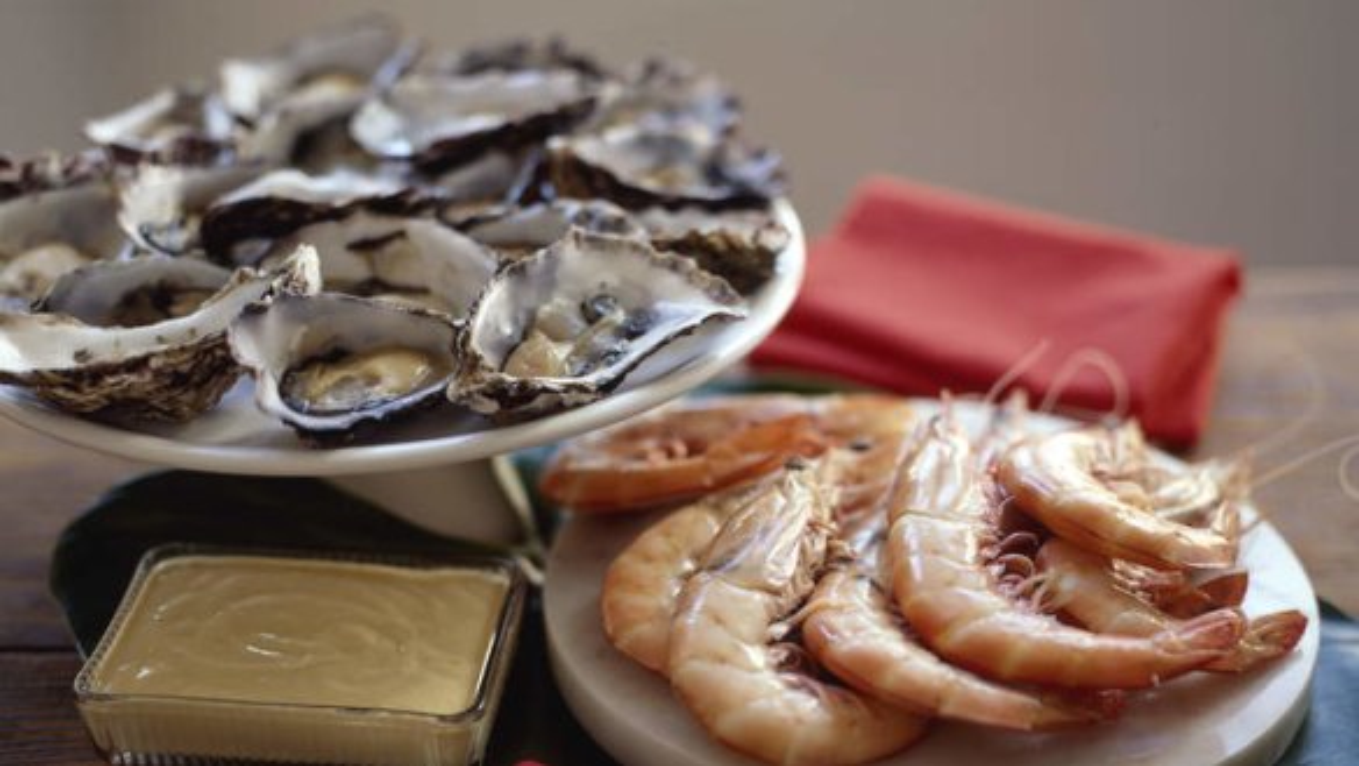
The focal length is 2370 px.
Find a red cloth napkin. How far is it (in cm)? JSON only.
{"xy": [1008, 303], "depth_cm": 86.9}
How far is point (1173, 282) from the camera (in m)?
0.852
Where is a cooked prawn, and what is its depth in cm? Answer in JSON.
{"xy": [708, 445], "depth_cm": 74.4}
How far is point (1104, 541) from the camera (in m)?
0.635
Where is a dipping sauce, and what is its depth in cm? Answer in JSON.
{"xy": [306, 632], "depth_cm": 65.8}
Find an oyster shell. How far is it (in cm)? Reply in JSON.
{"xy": [580, 322], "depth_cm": 67.6}
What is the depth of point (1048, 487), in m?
0.652
